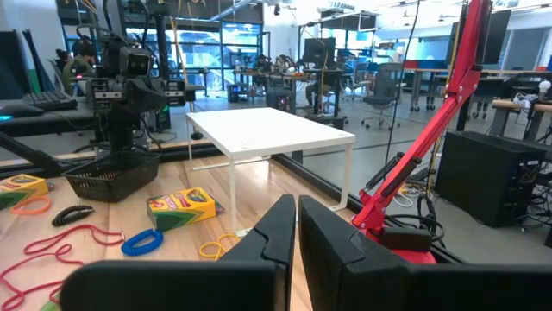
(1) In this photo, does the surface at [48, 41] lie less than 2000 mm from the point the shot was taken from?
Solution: no
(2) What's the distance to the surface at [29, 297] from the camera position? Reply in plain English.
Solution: As far as I can tell, the surface at [29, 297] is 308 mm from the camera.
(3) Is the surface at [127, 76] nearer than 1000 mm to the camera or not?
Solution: yes
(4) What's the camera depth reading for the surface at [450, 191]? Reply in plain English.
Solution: The surface at [450, 191] sits 2285 mm from the camera.
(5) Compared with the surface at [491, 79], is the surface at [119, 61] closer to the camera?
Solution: yes
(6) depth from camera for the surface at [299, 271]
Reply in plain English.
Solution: Along the camera's viewing axis, the surface at [299, 271] is 356 mm out.
